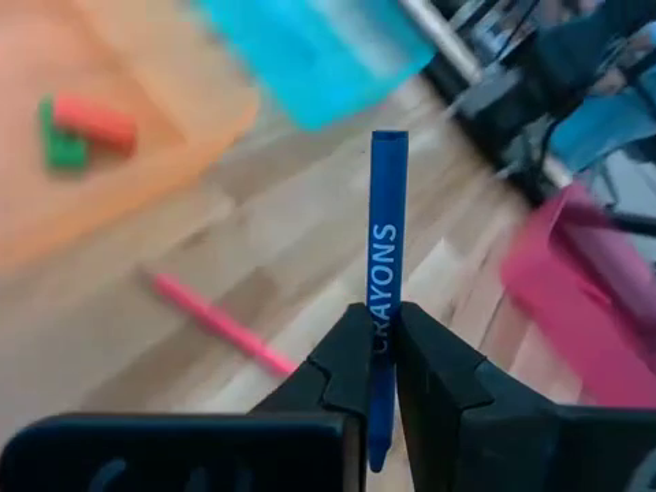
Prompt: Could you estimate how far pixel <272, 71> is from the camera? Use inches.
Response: ~16.5 in

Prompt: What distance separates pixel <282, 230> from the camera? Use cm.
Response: ~34.1 cm

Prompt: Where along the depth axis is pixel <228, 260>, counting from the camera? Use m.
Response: ~0.304 m

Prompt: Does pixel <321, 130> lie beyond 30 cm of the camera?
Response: Yes

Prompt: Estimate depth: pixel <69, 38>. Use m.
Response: ~0.318 m

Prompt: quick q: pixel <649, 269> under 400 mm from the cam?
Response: No

